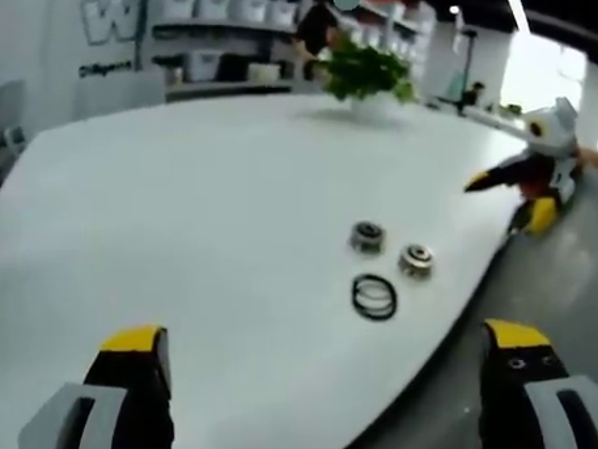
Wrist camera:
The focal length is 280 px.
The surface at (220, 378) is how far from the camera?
roughly 18.3 cm
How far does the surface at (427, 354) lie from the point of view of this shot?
roughly 20.7 cm
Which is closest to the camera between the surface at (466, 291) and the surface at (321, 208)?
the surface at (466, 291)
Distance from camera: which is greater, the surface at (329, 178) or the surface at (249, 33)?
the surface at (249, 33)
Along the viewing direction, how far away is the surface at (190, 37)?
roughly 197.7 cm
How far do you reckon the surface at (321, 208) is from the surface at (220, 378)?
roughly 27.1 cm
